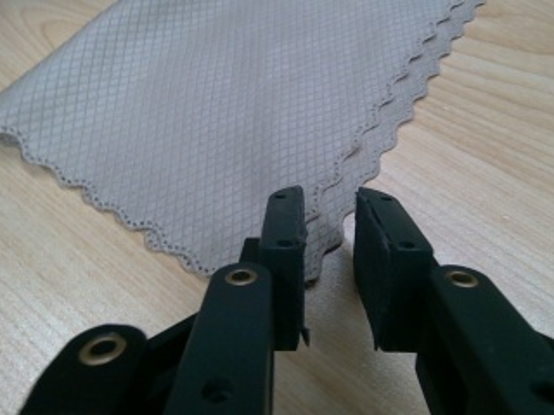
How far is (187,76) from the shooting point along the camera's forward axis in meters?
0.15

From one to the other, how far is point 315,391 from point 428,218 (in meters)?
0.06

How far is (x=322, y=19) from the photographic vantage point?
161mm

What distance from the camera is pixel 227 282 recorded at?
0.07 m

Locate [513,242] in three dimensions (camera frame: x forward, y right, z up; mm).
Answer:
(111, 73, -11)

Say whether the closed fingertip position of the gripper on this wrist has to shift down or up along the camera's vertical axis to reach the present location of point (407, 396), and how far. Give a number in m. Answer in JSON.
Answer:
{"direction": "down", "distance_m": 0.042}

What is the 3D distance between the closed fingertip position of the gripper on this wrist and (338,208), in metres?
0.01

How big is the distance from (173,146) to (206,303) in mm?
84

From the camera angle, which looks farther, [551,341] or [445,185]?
[445,185]

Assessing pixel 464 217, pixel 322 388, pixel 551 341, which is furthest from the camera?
pixel 464 217

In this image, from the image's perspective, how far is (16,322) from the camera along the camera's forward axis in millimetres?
107

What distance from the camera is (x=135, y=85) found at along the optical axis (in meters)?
0.15

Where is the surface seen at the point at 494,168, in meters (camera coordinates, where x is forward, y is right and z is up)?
(0.124, 0.074, 0.013)

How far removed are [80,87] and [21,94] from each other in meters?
0.02

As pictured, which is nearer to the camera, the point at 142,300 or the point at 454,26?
the point at 142,300

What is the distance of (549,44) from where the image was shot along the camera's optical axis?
15.1 cm

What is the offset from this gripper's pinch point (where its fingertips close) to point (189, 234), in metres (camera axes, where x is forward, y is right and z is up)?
(0.005, -0.042, -0.002)

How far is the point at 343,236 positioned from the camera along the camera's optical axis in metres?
0.11

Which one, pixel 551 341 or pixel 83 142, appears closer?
pixel 551 341

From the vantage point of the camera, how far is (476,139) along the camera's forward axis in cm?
12.9

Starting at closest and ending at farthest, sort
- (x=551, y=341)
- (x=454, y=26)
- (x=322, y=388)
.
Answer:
1. (x=551, y=341)
2. (x=322, y=388)
3. (x=454, y=26)

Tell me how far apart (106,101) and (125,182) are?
0.04 m

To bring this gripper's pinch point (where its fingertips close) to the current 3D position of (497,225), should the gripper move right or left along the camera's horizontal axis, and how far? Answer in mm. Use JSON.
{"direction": "right", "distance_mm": 54}

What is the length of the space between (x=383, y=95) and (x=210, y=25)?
81 mm

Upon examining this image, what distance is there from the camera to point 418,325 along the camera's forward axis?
0.07 meters

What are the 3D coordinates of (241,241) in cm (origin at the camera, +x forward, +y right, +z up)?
(10.5, -1.0, -0.9)

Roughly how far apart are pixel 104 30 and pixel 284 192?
0.362ft
